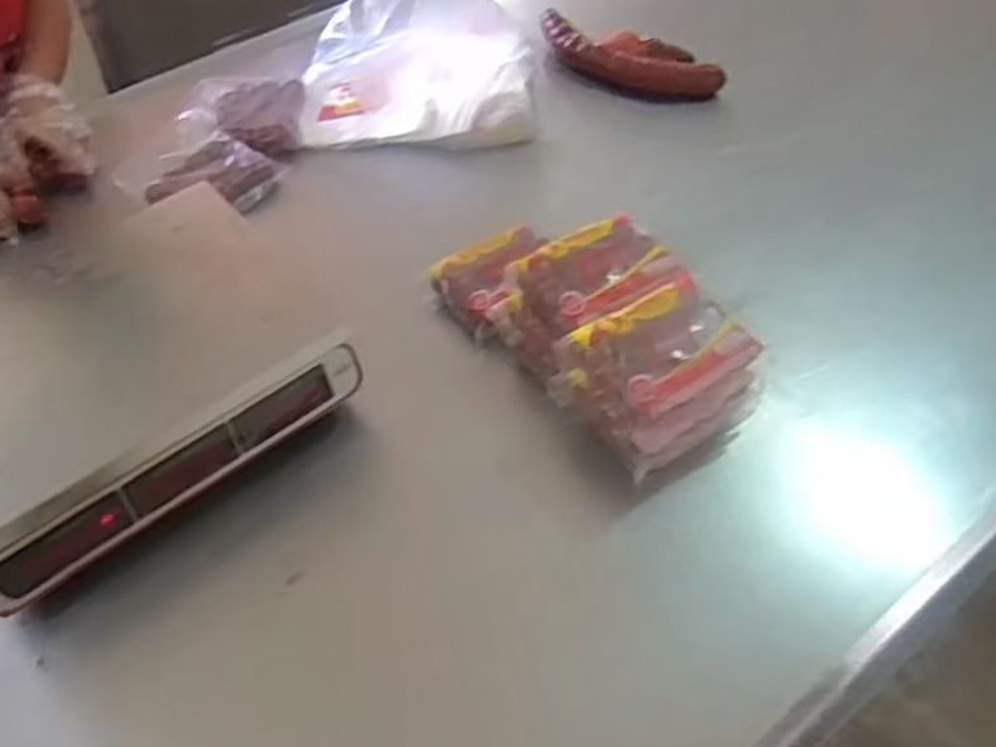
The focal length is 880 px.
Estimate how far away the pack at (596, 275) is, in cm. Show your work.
Edge pixels: (525, 305), (655, 239)
True size ≈ 12.9 cm
Size in the image = √((655 − 525)² + (305 − 239)²) = 146 px
Depth = focal length × true size ÷ size in the image = 880 × 12.9 ÷ 146 = 77.8 cm
